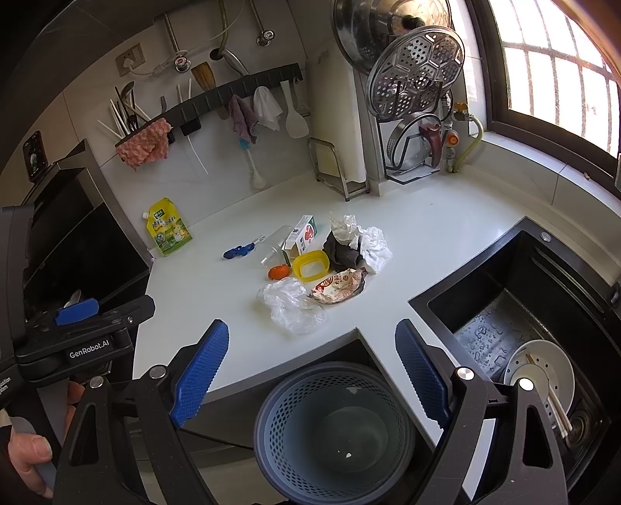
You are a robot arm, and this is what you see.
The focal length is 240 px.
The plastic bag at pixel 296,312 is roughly 7.7 cm across.
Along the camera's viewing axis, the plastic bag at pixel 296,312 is 39.9 cm out.
